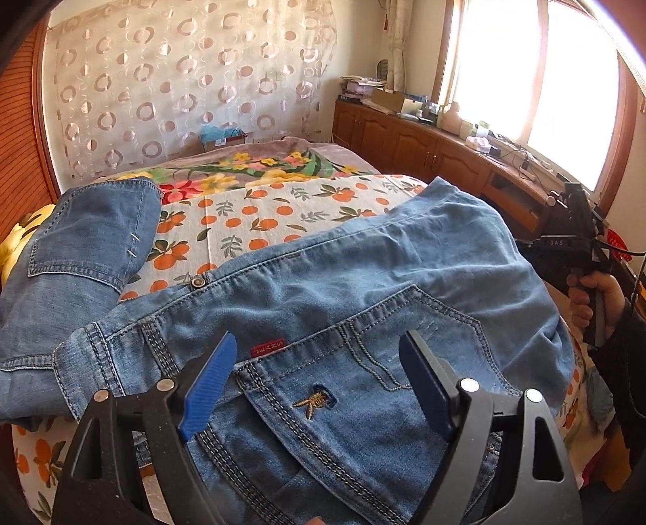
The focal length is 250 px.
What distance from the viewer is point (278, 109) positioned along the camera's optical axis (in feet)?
5.359

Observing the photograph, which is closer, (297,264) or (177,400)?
(177,400)

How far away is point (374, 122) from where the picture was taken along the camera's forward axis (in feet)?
5.087

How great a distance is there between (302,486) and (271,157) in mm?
1221

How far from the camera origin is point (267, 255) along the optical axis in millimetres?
179

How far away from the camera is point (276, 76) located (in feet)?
4.727

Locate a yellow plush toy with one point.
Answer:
[16,238]

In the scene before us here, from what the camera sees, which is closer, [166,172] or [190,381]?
[190,381]

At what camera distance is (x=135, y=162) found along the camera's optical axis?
135.0 centimetres

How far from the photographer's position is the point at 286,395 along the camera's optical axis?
0.122 m

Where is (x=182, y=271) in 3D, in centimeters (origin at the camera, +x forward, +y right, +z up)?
(21.8, -13.1, 0.1)

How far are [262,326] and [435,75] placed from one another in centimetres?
211.5

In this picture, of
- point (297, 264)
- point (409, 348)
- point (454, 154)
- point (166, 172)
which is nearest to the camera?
point (409, 348)

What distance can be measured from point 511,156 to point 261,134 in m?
1.800

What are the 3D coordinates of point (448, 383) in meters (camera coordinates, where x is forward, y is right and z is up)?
(0.070, 0.045, -0.037)

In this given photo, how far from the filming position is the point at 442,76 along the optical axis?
1.243m

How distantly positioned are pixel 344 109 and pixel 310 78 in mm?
395

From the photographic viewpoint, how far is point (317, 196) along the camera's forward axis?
33.9cm

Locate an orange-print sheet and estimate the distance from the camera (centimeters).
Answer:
(262,214), 29.5 centimeters
